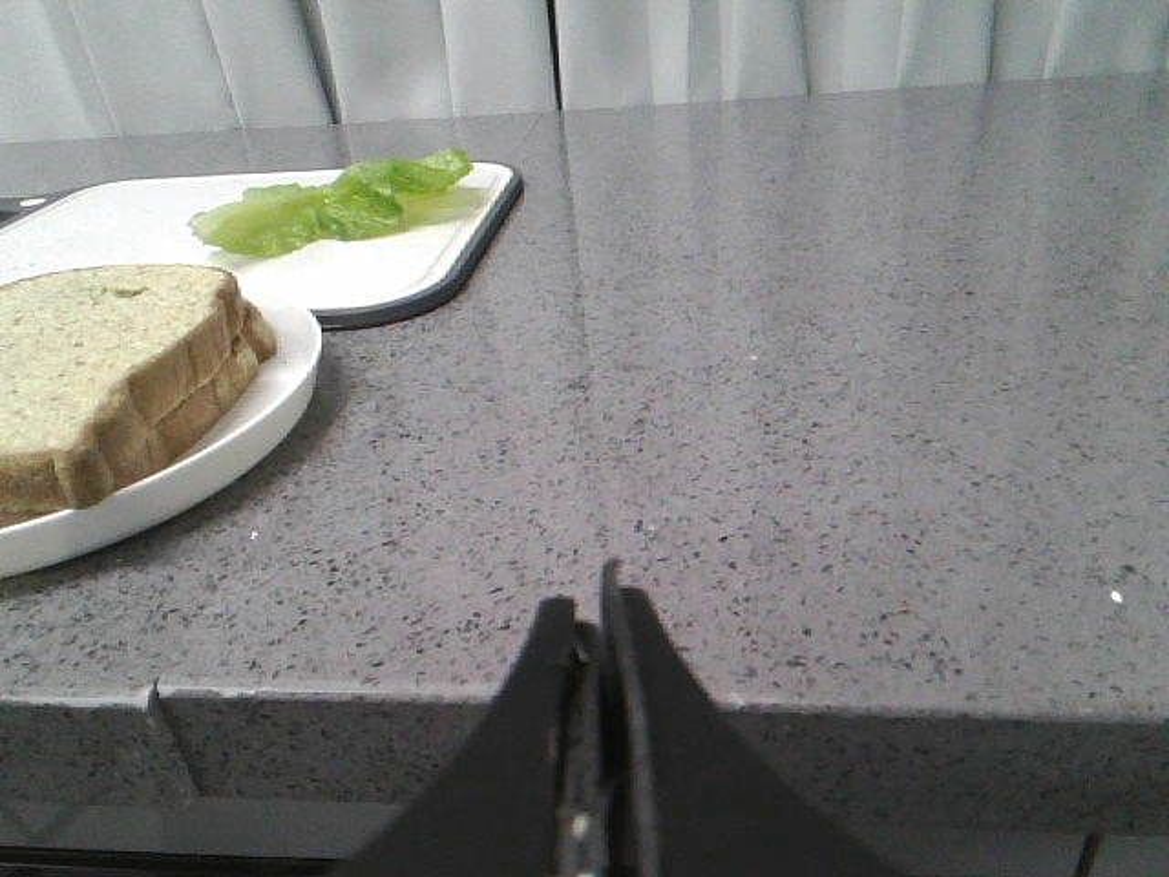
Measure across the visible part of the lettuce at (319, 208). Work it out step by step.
Physical span ≈ 13.8 cm
Endpoints: (195, 231), (454, 184)
Apparent span = √((454 - 195)² + (231 - 184)²) = 263 px
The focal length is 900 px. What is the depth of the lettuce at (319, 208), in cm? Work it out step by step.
Distance = focal length × physical span / apparent span = 900 × 13.8 / 263 = 47.2 cm
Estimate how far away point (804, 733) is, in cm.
19.2
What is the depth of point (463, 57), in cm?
74.2
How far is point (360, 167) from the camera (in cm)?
48.9
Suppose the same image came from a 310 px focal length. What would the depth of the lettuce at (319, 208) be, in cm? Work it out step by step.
Distance = focal length × physical span / apparent span = 310 × 13.8 / 263 = 16.3 cm
